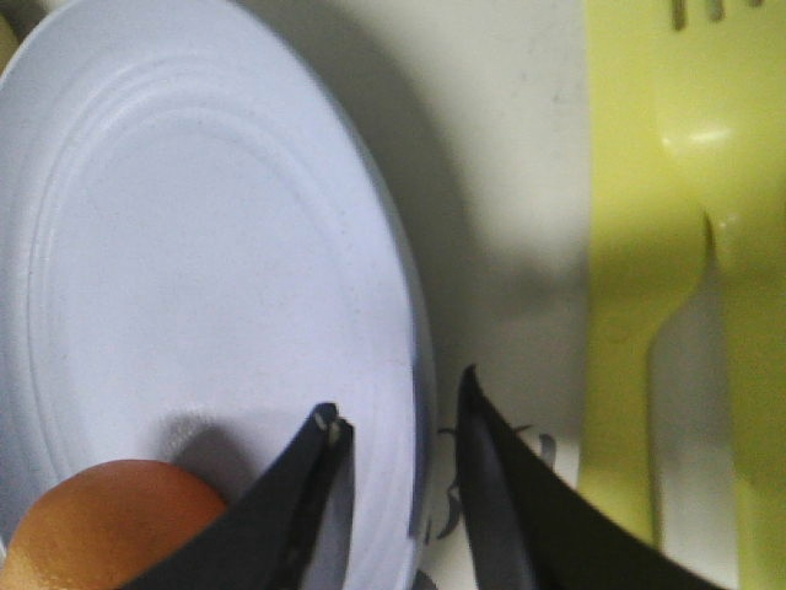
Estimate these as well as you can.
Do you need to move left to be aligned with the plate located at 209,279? Yes
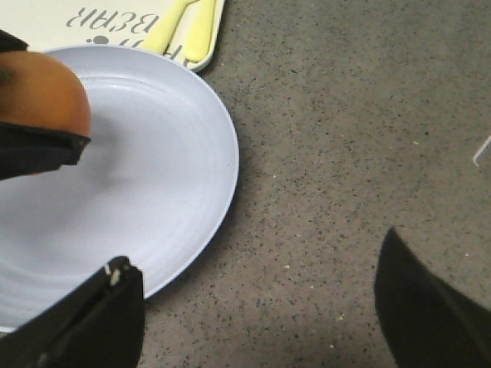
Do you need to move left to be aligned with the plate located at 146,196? Yes
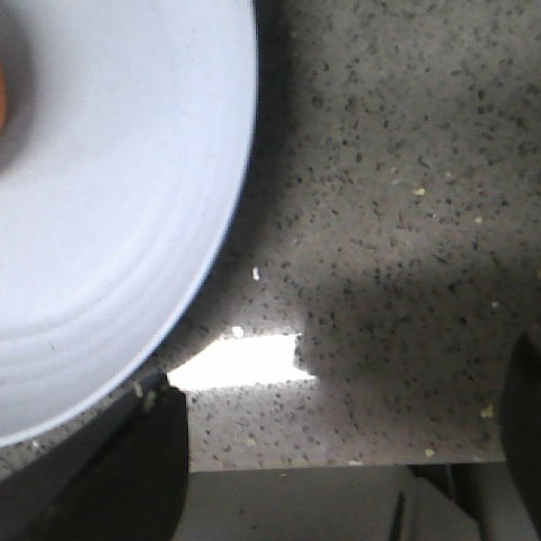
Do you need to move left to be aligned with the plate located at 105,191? Yes
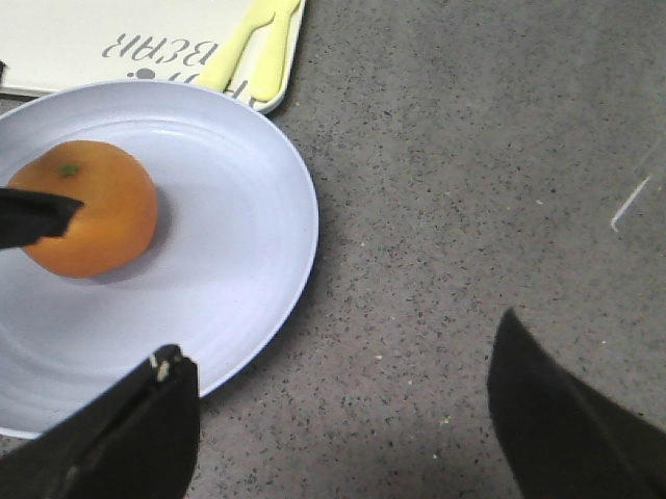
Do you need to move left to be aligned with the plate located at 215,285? Yes
